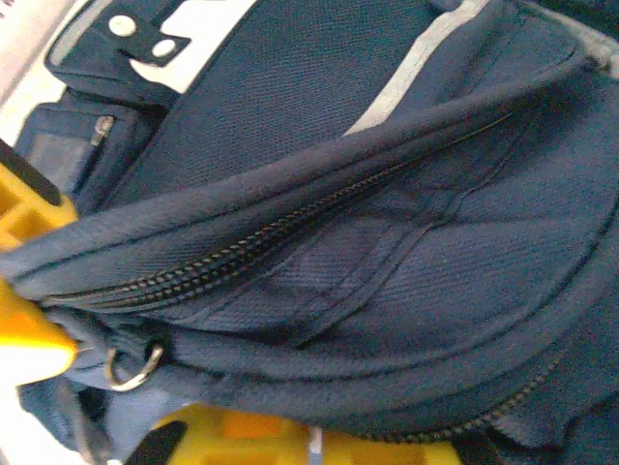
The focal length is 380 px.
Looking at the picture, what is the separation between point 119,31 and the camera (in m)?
0.21

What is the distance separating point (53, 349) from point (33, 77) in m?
0.56

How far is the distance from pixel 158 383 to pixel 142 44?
0.19 meters

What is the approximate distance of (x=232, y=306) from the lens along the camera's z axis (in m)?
0.10

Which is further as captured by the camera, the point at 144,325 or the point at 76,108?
the point at 76,108

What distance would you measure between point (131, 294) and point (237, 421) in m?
0.05

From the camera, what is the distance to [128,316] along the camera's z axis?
0.10m

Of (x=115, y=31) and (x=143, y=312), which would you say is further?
(x=115, y=31)

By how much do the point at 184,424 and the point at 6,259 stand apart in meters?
0.07

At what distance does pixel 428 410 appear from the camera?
0.220 ft

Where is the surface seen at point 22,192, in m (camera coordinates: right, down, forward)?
(-0.084, -0.013, 0.110)

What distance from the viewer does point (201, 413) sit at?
0.219 feet

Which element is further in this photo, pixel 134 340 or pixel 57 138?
pixel 57 138

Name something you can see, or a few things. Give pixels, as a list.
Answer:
- zipper [290, 223]
- metal zip-pull ring [131, 366]

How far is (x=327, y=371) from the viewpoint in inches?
2.98

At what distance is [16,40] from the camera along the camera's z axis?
0.55m

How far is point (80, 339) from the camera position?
0.342 ft

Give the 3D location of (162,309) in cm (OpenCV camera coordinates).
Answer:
(-3.8, 1.9, 9.9)
